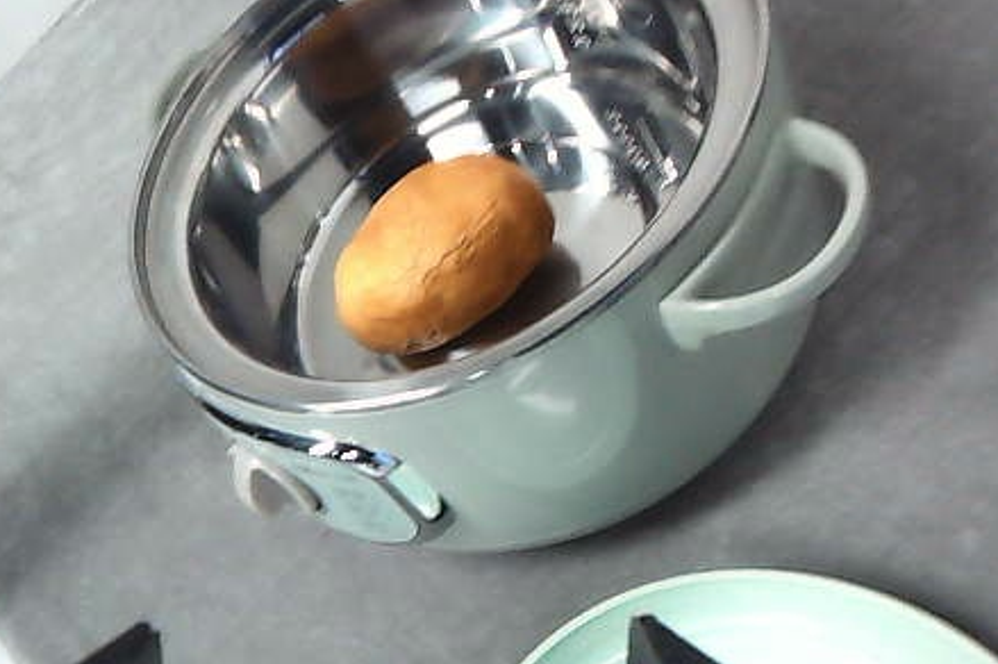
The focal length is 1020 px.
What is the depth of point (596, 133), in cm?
44.2
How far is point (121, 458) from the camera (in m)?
0.542
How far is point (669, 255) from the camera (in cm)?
29.1
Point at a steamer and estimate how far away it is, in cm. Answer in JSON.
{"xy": [553, 415], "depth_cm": 31.6}
